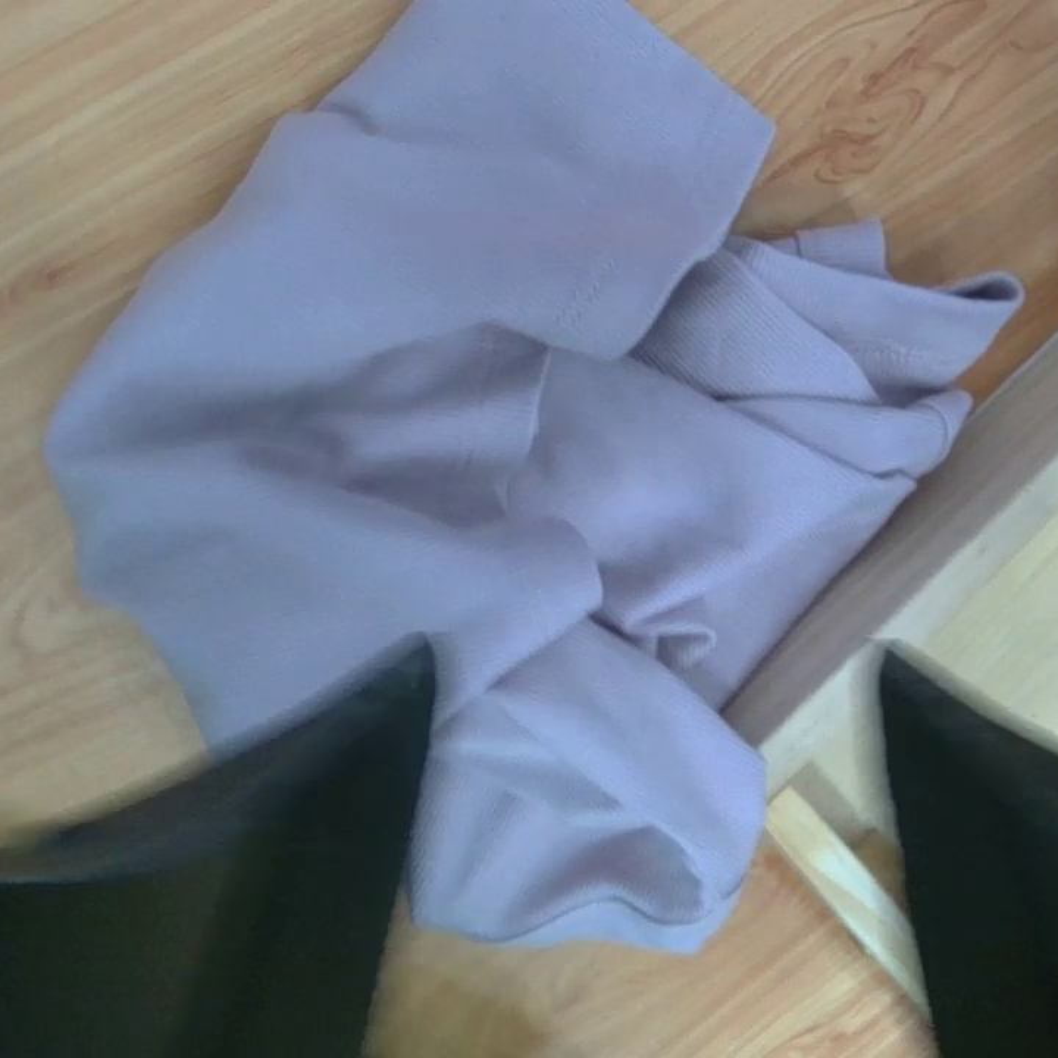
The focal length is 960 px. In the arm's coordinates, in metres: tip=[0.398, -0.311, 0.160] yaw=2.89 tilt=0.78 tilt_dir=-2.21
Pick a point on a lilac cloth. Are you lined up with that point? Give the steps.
Lilac cloth: at (500, 416)
Spot straight below the gripper: (540, 567)
Gap right in the picture ≈ -0.006 m
Gap up in the picture ≈ 0.034 m
Picture right, in the arm's axes = (cos(yaw), sin(yaw)) = (cos(2.89), sin(2.89)) = (-0.969, 0.249)
Picture up, in the arm's axes = (-sin(yaw), cos(yaw)) = (-0.249, -0.969)
Move = gap right · picture right + gap up · picture up = -0.006 · (-0.969, 0.249) + 0.034 · (-0.249, -0.969) = (-0.003, -0.034) m
New position = tip + move = (0.398, -0.311) + (-0.003, -0.034) = (0.395, -0.345) m
Distance to move = √((-0.003)² + (-0.034)²) = 0.034 m
Lined up (within 0.02 m)? 0.034 ≥ 0.02, so no
